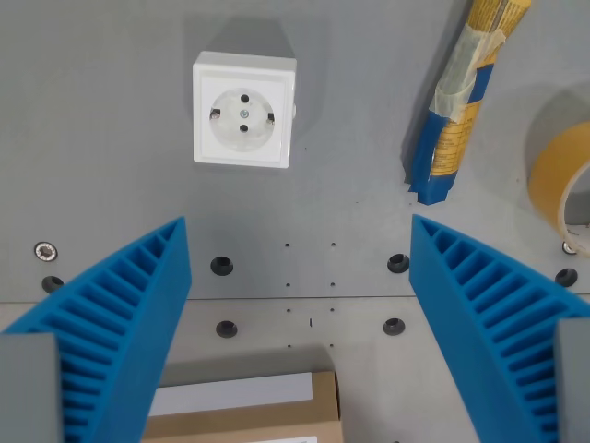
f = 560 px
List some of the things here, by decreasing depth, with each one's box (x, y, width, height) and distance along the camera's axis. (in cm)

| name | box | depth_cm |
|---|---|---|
| cardboard box | [143, 372, 201, 71] | 45.0 |
| yellow tape roll | [528, 122, 62, 135] | 38.4 |
| blue and yellow package | [409, 0, 122, 205] | 36.7 |
| white power socket | [193, 52, 103, 116] | 35.9 |

